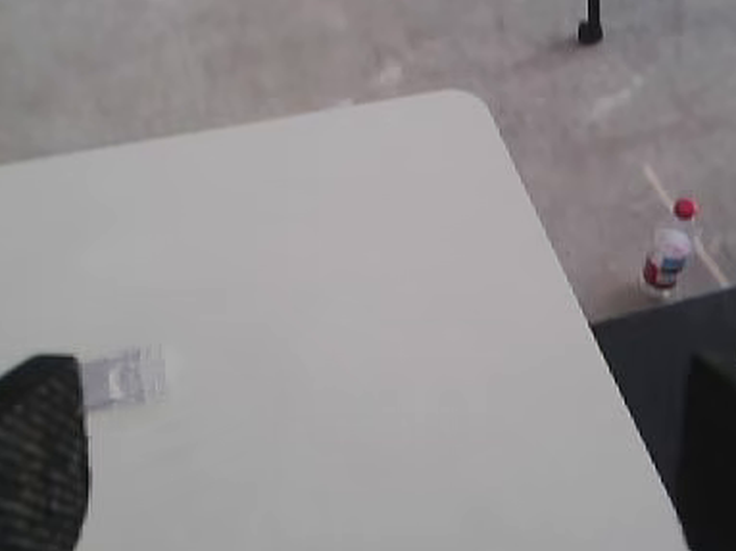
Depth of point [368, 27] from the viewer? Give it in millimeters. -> 2203
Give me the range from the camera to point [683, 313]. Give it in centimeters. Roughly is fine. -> 136
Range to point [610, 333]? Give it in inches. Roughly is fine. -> 53
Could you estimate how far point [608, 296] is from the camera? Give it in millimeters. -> 1717
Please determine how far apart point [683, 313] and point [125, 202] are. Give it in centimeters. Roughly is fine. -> 92
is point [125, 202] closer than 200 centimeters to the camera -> Yes
